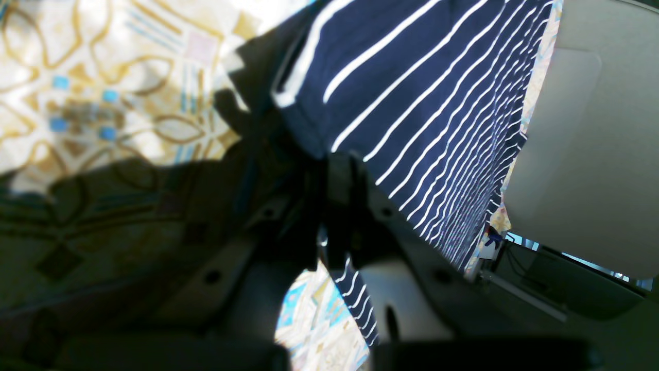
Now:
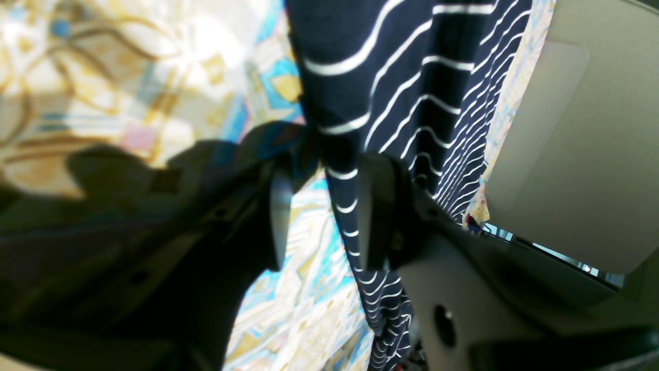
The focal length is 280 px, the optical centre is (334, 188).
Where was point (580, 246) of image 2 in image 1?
[611, 253]
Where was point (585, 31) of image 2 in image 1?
[594, 36]
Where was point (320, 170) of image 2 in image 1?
hidden
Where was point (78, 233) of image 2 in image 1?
[126, 284]
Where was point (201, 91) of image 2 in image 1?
[220, 160]
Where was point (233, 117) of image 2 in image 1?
[247, 175]
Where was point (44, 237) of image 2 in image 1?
[102, 290]
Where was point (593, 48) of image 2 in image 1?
[604, 52]
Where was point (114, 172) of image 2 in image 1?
[153, 233]
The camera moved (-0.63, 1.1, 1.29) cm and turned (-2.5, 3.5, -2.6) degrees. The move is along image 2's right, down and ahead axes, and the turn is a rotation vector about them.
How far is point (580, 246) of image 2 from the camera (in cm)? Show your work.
Match in image 1: (611, 253)
Lens distortion: small
With the camera's turn undone = (611, 253) rotated by (2.5, -3.5, 2.6) degrees = (574, 248)
Shift in x = 574 - 580 = -6 px, too small to triangulate
Depth by eye: about 86.6 cm
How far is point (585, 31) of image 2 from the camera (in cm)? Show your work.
Match in image 1: (594, 36)
Lens distortion: small
With the camera's turn undone = (594, 36) rotated by (2.5, -3.5, 2.6) degrees = (576, 40)
Shift in x = 576 - 585 = -9 px, too small to triangulate
Depth by eye: about 54.1 cm
